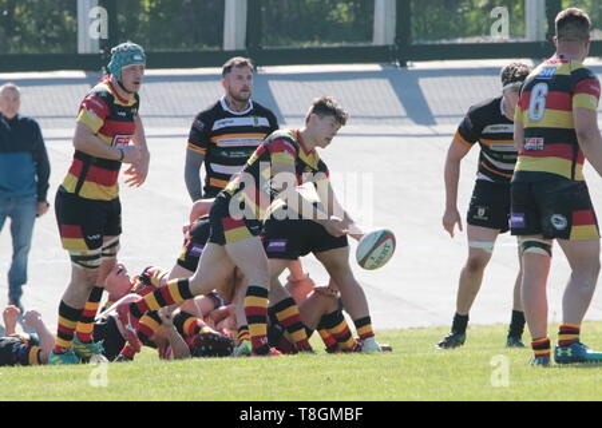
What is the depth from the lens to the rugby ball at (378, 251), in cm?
1073.4
